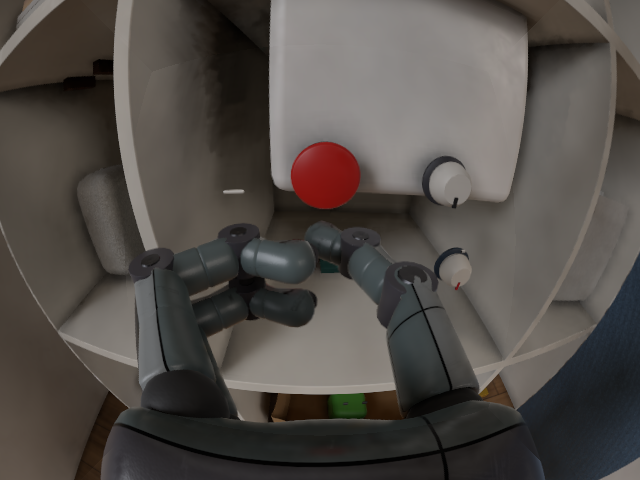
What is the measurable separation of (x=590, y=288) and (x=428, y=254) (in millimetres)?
517

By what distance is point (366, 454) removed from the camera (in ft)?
0.08

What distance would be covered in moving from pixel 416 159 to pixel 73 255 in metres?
0.74

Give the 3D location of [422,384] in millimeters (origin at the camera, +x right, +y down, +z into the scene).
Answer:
(24, 34, 49)

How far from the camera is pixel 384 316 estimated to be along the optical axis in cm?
8.6

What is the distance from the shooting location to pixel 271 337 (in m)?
0.41

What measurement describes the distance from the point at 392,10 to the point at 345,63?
0.08 metres

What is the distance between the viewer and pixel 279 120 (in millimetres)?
227

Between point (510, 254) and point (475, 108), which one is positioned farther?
point (510, 254)

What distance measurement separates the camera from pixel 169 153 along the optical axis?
0.696 ft

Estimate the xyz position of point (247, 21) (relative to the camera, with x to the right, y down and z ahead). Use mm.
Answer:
(-126, -381, 303)

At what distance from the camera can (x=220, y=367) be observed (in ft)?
1.12

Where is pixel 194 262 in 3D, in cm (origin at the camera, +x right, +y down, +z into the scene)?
(-4.1, 0.7, 7.4)

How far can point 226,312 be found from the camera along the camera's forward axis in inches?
3.51

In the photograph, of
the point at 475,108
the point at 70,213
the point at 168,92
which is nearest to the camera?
the point at 168,92

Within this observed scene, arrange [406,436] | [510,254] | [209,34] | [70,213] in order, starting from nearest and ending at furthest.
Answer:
1. [406,436]
2. [209,34]
3. [510,254]
4. [70,213]

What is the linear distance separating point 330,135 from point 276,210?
0.67 m

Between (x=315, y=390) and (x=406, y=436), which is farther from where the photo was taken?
(x=315, y=390)

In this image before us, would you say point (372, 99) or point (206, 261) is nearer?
point (206, 261)

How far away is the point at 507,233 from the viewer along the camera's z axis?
1.199 ft

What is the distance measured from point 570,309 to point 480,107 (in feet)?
2.06

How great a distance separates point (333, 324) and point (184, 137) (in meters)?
0.38

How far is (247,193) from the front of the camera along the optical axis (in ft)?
1.72
